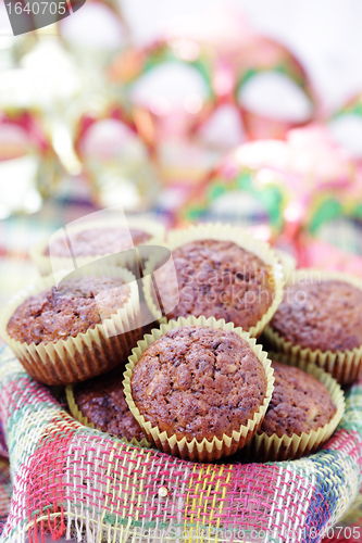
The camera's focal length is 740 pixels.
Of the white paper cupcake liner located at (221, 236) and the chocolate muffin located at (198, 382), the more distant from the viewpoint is the white paper cupcake liner.
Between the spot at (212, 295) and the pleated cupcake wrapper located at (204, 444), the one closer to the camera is the pleated cupcake wrapper located at (204, 444).
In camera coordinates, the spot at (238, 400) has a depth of 33 centimeters.
